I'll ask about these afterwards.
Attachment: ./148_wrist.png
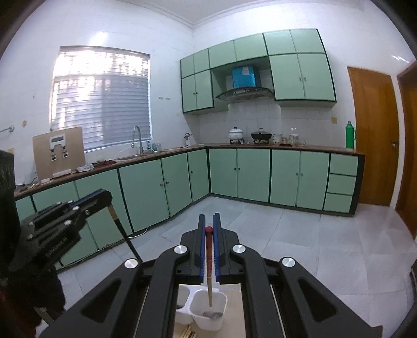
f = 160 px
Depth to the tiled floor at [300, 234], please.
Approx. 4.3 ft
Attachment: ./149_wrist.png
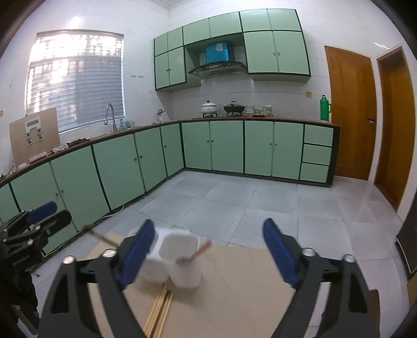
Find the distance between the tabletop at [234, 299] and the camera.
Approx. 0.9 ft
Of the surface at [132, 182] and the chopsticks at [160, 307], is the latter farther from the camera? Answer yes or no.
No
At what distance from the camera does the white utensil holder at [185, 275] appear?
Approx. 0.9 ft
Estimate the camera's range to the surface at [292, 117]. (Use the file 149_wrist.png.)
Approx. 6.5 ft
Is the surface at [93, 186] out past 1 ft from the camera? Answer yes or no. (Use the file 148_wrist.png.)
Yes
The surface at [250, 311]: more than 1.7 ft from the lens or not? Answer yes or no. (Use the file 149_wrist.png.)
No
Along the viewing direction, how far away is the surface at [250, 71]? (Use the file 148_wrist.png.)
Approx. 6.1 ft
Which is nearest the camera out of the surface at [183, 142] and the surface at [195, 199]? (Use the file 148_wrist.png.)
The surface at [195, 199]
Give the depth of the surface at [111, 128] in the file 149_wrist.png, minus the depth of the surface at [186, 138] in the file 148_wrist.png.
-2.7 ft
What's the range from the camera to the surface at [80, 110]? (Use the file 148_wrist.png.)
Approx. 4.1 ft
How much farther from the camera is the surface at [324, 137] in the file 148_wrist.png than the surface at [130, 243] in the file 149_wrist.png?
5.5 ft
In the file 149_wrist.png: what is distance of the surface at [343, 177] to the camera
Approx. 6.0 ft
